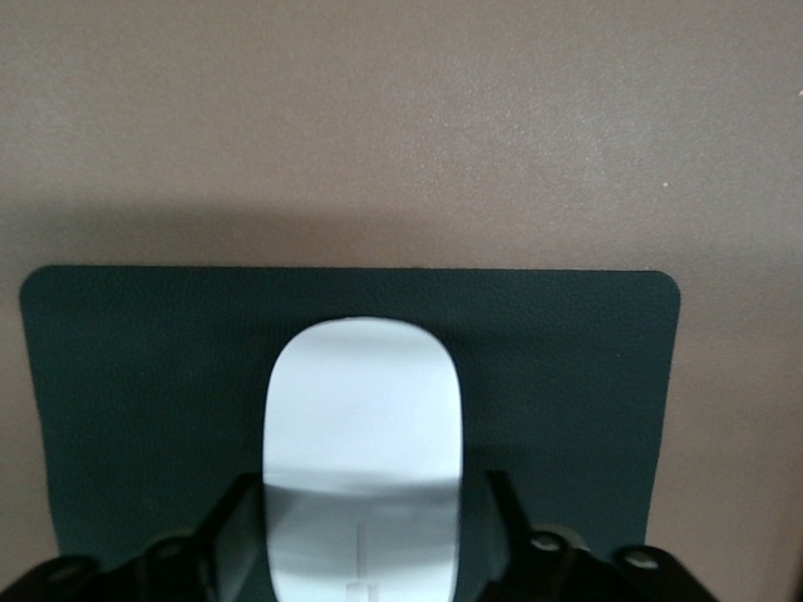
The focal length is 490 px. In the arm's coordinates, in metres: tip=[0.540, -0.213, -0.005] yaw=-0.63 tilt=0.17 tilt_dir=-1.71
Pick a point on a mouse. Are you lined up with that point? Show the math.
Mouse: at (364, 442)
Going straight down, the gripper lands at: (374, 490)
Error right in the image ≈ -0.002 m
Error up in the image ≈ 0.027 m
Image right, in the arm's axes = (cos(yaw), sin(yaw)) = (cos(-0.63), sin(-0.63)) = (0.808, -0.589)
Image up, in the arm's axes = (-sin(yaw), cos(yaw)) = (0.589, 0.808)
Move = error right × image right + error up × image up = -0.002 × (0.808, -0.589) + 0.027 × (0.589, 0.808) = (0.014, 0.023) m
Target = tip + move = (0.540, -0.213) + (0.014, 0.023) = (0.554, -0.190) m
Distance to move = √(0.014² + 0.023²) = 0.027 m
Lined up (within 0.02 m)? 0.027 ≥ 0.02, so no
